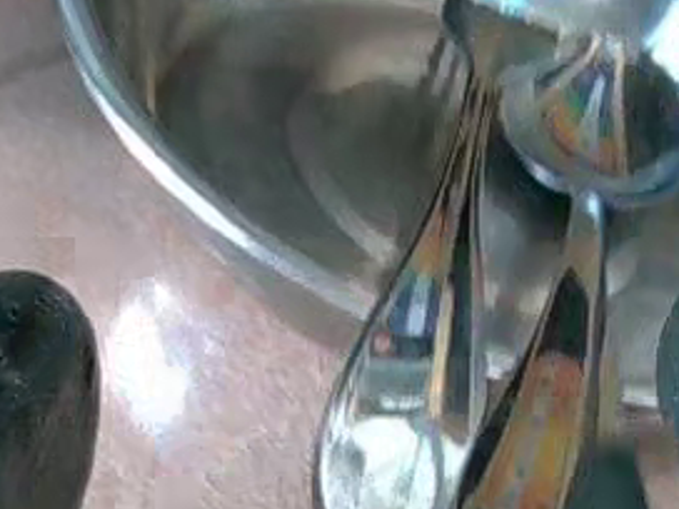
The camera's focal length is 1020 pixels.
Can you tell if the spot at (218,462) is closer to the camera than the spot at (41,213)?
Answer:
yes
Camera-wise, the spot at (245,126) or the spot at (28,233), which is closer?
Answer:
the spot at (28,233)
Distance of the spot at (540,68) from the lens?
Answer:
around 208 millimeters
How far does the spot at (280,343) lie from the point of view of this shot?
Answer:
around 160 millimeters
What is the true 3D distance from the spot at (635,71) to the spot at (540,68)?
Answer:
around 26 millimeters
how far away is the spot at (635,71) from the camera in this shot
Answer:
around 221 millimeters
